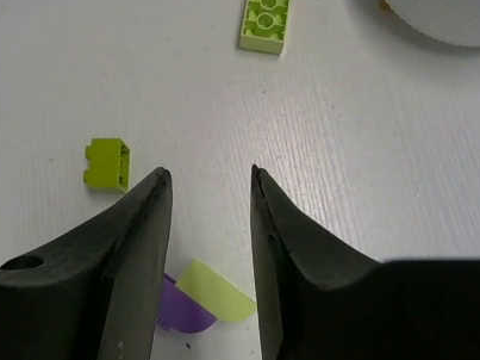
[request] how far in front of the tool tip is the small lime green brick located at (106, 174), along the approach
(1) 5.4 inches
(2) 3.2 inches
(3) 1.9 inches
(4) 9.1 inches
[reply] 2
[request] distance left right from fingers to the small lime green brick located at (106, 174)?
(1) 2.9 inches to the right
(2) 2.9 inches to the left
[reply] 2
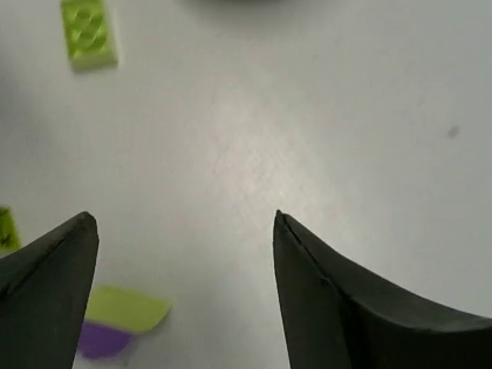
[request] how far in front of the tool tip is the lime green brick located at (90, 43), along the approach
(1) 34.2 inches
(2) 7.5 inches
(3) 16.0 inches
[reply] 2
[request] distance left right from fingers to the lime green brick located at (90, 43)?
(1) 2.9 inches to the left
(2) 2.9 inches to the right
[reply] 1
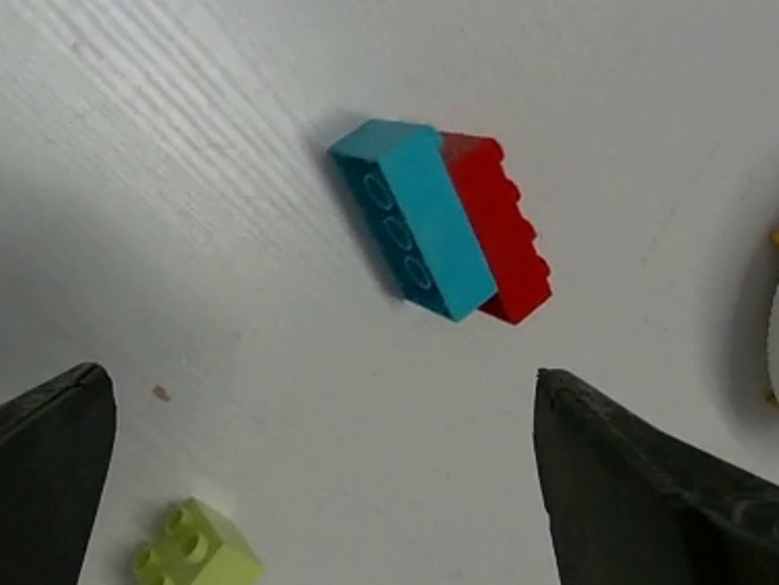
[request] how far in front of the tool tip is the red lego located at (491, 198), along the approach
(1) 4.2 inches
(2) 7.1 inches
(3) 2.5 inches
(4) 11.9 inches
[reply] 1
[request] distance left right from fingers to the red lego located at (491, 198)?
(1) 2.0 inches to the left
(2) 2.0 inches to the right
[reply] 2
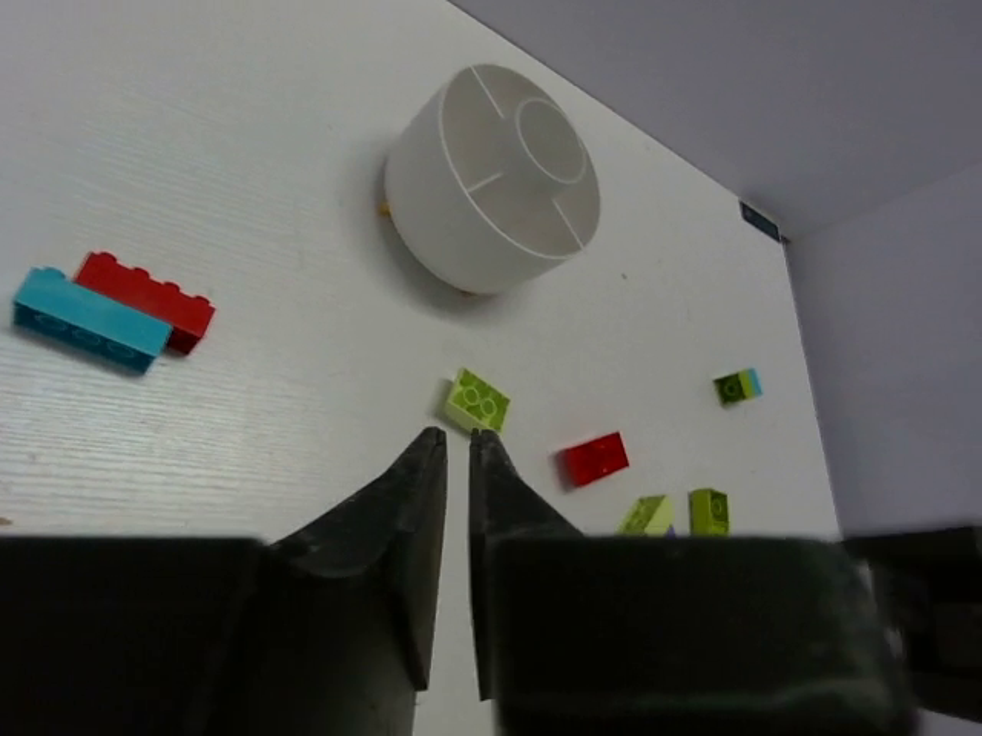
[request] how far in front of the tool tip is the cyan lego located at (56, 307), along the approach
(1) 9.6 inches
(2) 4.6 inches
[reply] 2
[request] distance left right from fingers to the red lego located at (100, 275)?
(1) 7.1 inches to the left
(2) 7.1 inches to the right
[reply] 1
